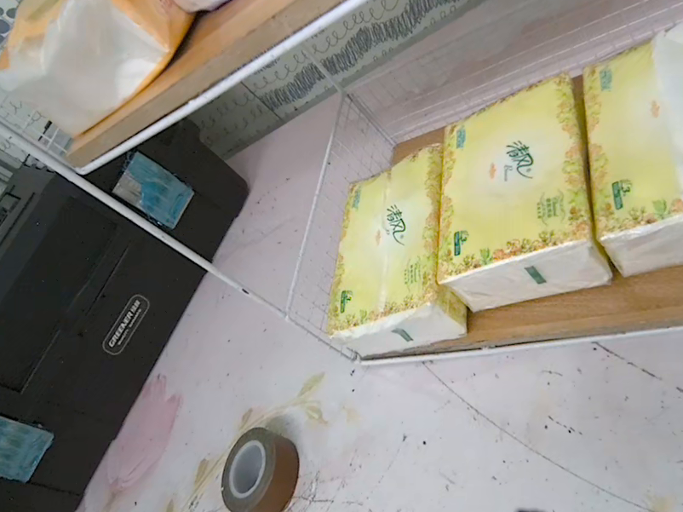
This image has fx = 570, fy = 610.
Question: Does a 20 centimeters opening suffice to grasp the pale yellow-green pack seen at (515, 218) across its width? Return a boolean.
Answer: True

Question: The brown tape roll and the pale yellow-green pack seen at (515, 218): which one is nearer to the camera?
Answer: The pale yellow-green pack

